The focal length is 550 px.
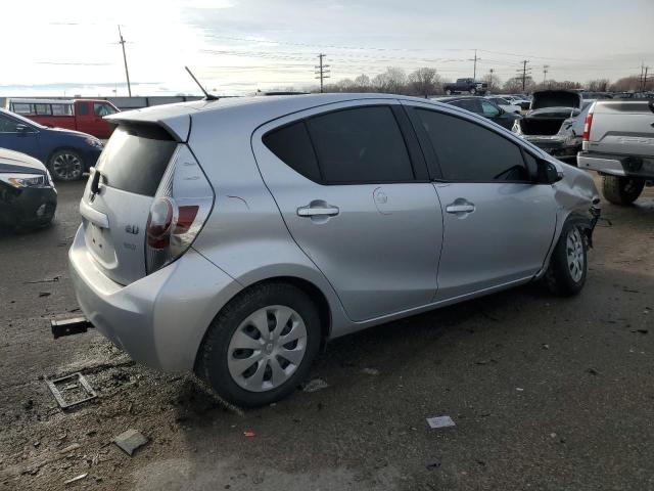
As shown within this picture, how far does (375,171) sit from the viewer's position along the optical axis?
3.37m

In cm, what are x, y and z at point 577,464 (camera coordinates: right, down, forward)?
(118, 103, 259)

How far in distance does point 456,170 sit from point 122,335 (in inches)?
92.7

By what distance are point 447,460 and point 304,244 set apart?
4.24 ft

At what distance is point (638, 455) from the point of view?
264cm

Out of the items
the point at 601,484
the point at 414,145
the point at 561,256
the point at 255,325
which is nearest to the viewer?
the point at 601,484

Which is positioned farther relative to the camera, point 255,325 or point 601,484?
point 255,325

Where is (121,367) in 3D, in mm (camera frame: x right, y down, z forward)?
(-1335, 792, 3584)

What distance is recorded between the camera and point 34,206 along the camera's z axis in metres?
7.19

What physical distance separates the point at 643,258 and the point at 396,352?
371 centimetres

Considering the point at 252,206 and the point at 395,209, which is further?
the point at 395,209

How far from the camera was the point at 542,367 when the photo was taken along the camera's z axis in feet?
11.6

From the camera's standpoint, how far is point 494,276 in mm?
4051

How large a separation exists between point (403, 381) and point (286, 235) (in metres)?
1.21

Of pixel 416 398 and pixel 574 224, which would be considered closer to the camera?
pixel 416 398

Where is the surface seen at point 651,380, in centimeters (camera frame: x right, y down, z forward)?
(197, 82, 336)

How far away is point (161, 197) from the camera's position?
2738 mm

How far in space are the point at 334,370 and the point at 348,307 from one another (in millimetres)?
535

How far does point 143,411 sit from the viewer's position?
10.1ft

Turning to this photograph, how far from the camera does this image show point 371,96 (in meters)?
3.54

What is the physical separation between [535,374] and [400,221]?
128cm

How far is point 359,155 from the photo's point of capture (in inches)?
131

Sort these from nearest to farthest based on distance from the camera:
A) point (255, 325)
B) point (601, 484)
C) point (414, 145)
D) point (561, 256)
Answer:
point (601, 484) < point (255, 325) < point (414, 145) < point (561, 256)
